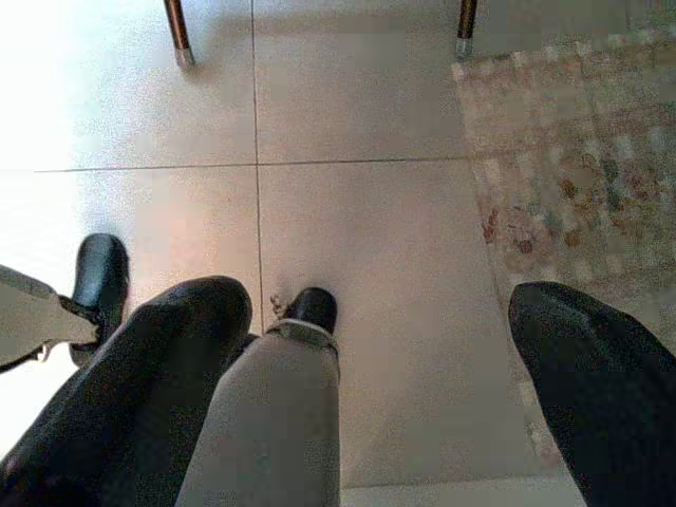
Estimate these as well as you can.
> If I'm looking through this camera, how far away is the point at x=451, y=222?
64.3 cm.
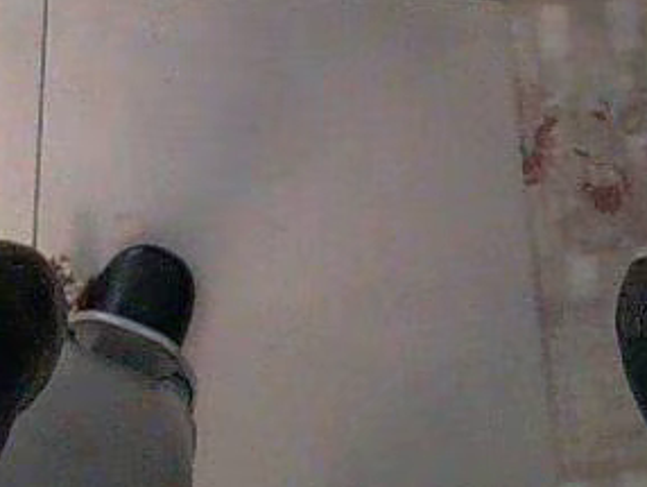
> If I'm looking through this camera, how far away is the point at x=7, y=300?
9.1 cm.
